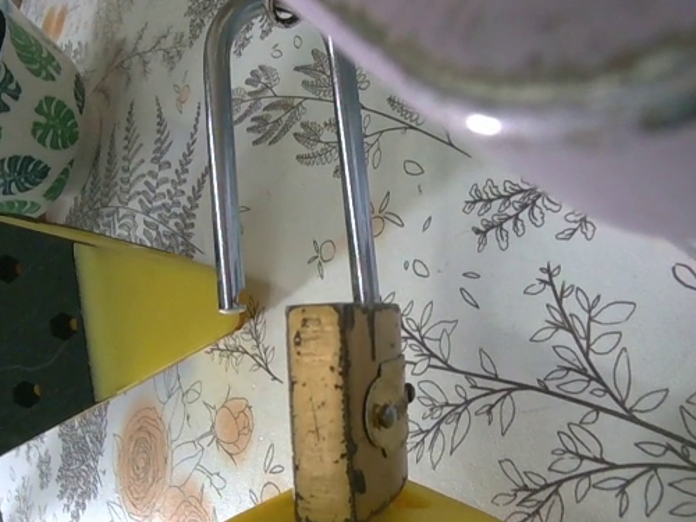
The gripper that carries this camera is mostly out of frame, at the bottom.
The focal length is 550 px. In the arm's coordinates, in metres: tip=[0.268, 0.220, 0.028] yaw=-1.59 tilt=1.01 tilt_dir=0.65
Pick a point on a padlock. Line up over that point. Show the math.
Padlock: at (343, 345)
Where the gripper would land: (421, 496)
Gap right in the image ≈ 0.023 m, ignoring height (the point only appears left of the landing spot because of the viewpoint)
Gap up in the image ≈ 0.020 m
Image right, in the arm's axes = (cos(yaw), sin(yaw)) = (cos(-1.59), sin(-1.59)) = (-0.019, -1.000)
Image up, in the arm's axes = (-sin(yaw), cos(yaw)) = (1.000, -0.019)
Move = gap right × image right + gap up × image up = 0.023 × (-0.019, -1.000) + 0.020 × (1.000, -0.019) = (0.020, -0.023) m
Goal = tip + move = (0.268, 0.220) + (0.020, -0.023) = (0.288, 0.197) m
Distance to move = √(0.020² + (-0.023)²) = 0.030 m
Lined up already (within 0.02 m)? 0.030 ≥ 0.02, so no
